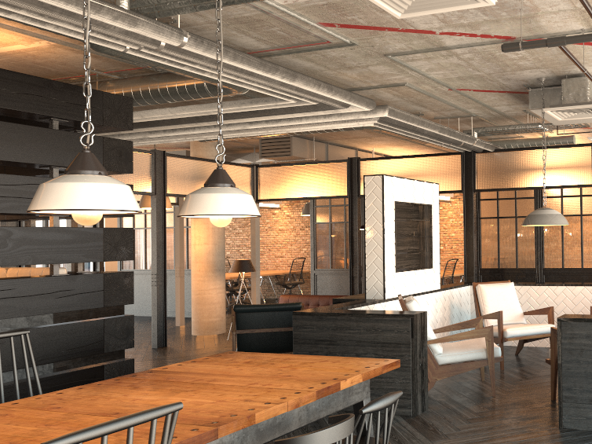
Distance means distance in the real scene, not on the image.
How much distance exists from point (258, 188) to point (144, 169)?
2.16 meters

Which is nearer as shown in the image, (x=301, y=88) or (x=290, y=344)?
(x=301, y=88)

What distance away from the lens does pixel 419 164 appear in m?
9.91

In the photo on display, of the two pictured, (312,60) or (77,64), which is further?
(77,64)

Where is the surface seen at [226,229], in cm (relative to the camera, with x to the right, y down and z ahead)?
(-167, 19, 1858)

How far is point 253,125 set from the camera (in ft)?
25.3

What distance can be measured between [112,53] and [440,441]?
11.6ft

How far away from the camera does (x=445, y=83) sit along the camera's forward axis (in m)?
6.87

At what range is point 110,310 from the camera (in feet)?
21.1

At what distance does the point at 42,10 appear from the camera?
164 inches

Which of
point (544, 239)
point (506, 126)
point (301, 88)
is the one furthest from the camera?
point (544, 239)

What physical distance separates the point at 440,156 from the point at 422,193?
2.39 meters

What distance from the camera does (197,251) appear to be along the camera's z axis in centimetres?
1125

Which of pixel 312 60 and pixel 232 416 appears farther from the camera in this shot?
pixel 312 60

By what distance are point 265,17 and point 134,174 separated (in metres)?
5.18

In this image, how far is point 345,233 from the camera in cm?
1194

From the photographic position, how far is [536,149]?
8.78m

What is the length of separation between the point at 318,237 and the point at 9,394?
708 centimetres

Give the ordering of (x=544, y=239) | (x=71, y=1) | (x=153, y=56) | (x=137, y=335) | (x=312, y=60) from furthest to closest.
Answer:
1. (x=137, y=335)
2. (x=544, y=239)
3. (x=312, y=60)
4. (x=153, y=56)
5. (x=71, y=1)

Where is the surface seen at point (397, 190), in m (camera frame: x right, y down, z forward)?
(1.06, -0.34, 7.04)

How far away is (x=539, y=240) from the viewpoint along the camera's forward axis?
31.9 feet

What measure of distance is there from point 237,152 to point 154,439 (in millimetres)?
11321

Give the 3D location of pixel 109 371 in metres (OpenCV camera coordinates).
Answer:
(-1.49, 1.27, 6.34)
